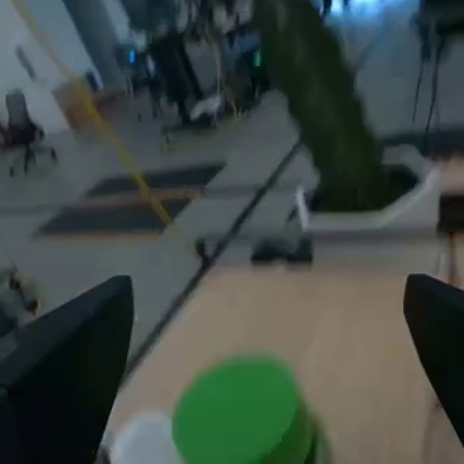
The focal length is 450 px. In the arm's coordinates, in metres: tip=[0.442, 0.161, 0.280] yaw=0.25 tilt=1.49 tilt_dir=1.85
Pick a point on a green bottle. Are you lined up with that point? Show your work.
Green bottle: at (240, 409)
Spot straight below the gripper: below the picture
Offset right in the picture ~ -0.023 m
Offset up in the picture ~ 0.010 m
Picture right, in the arm's axes = (cos(yaw), sin(yaw)) = (cos(0.25), sin(0.25)) = (0.969, 0.247)
Picture up, in the arm's axes = (-sin(yaw), cos(yaw)) = (-0.247, 0.969)
Move = offset right * picture right + offset up * picture up = -0.023 * (0.969, 0.247) + 0.010 * (-0.247, 0.969) = (-0.025, 0.004) m
New position = tip + move = (0.442, 0.161) + (-0.025, 0.004) = (0.417, 0.165) m
Length of the move = sqrt((-0.025)**2 + 0.004**2) = 0.025 m
Lined up (within 0.02 m)? 0.025 >= 0.02, so no
